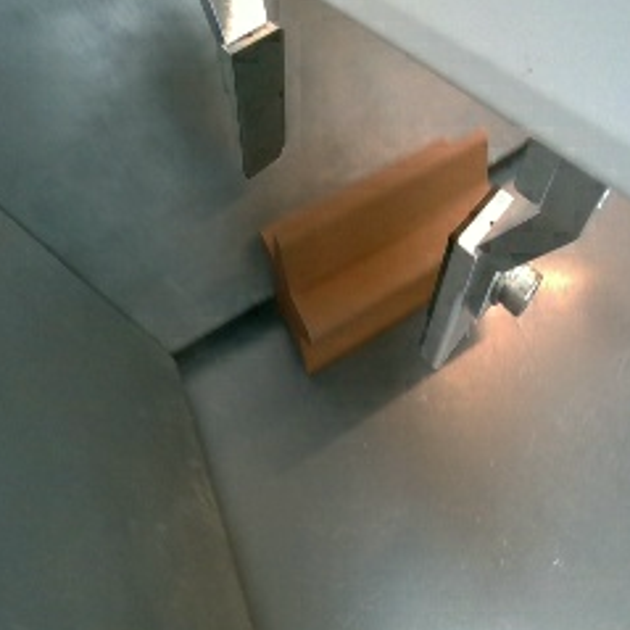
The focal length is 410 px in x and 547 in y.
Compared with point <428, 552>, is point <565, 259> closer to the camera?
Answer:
no
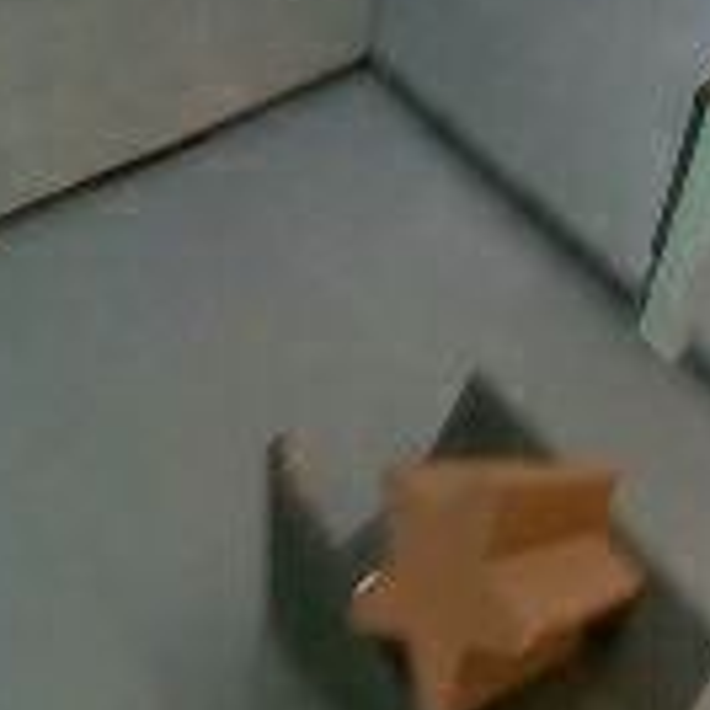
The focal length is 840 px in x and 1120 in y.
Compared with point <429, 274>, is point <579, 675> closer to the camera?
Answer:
yes
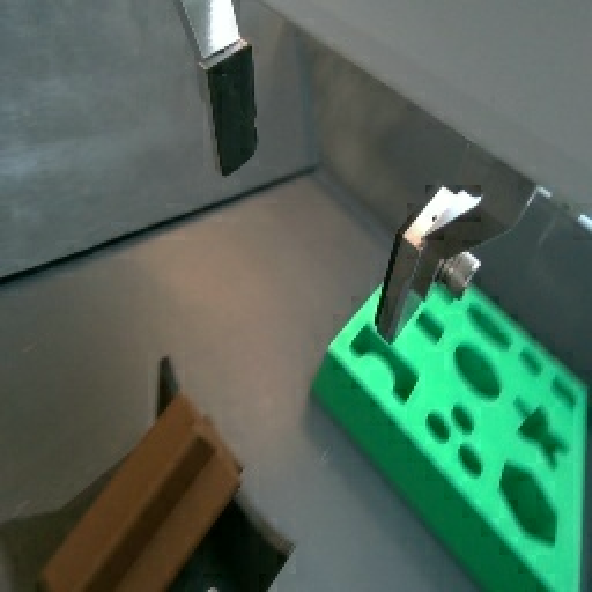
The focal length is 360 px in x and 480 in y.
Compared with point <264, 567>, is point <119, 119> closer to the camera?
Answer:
no
